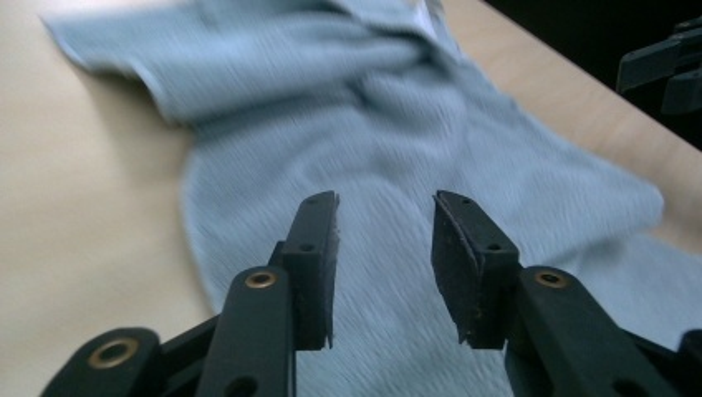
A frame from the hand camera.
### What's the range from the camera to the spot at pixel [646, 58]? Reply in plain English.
255 millimetres from the camera.

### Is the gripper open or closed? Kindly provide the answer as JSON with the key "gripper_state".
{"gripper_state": "open"}

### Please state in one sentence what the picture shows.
The picture shows the dark jaws of a gripper positioned over a crumpled light blue cloth on a pale wooden surface.

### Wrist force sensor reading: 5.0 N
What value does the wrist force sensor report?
The wrist force sensor reports 5.0 N.

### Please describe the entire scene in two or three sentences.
A light blue, textured cloth lies loosely folded and wrinkled on a pale wood-coloured surface. Two dark gripper jaws with brass-coloured fittings extend into view from the bottom of the image. A dark area lies beyond the edge of the surface at the upper right, where part of another dark object is also visible.

